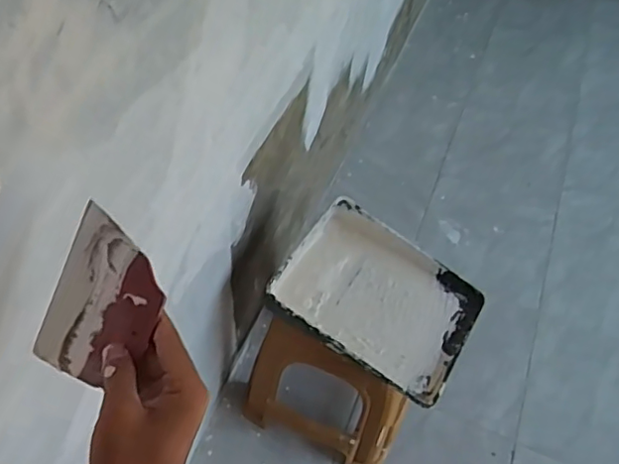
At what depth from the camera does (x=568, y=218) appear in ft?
5.792

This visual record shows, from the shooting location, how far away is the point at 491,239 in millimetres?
1695

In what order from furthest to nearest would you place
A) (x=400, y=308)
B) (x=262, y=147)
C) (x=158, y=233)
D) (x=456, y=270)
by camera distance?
1. (x=456, y=270)
2. (x=400, y=308)
3. (x=262, y=147)
4. (x=158, y=233)

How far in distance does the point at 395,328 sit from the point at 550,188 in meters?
1.019

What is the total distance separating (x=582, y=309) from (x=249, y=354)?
35.92 inches

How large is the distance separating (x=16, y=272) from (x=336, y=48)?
87.1cm

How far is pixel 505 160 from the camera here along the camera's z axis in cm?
189.1

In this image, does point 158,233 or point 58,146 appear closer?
point 58,146

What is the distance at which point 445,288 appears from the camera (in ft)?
3.664

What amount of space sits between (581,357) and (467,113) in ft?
2.965

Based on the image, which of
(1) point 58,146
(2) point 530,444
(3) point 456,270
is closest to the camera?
(1) point 58,146

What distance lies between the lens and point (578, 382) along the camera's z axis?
146.9cm

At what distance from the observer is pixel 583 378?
1475 millimetres

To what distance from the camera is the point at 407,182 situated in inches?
72.15

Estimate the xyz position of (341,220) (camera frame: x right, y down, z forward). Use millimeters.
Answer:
(63, -22, 1134)

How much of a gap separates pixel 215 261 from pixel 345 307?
0.872 feet

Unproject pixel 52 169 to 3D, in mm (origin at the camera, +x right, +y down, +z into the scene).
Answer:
(-199, -49, 449)

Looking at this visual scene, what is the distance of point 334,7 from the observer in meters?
1.046

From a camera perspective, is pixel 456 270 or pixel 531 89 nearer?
pixel 456 270

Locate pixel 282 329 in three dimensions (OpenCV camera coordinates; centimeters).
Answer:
(-5.2, 18.7, 111.4)

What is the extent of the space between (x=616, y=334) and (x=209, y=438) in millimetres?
1093

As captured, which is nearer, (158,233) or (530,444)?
(158,233)

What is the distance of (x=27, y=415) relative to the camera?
1.828ft
